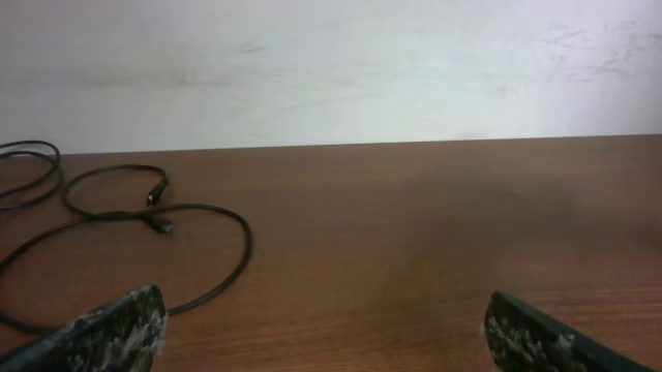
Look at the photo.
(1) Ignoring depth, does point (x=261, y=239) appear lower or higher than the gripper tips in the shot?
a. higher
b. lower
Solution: a
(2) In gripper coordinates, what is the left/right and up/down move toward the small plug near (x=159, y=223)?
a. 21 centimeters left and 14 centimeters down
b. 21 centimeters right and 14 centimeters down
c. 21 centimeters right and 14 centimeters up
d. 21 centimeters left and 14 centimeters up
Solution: a
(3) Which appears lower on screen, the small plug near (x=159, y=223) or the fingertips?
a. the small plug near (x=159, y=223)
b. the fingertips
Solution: b
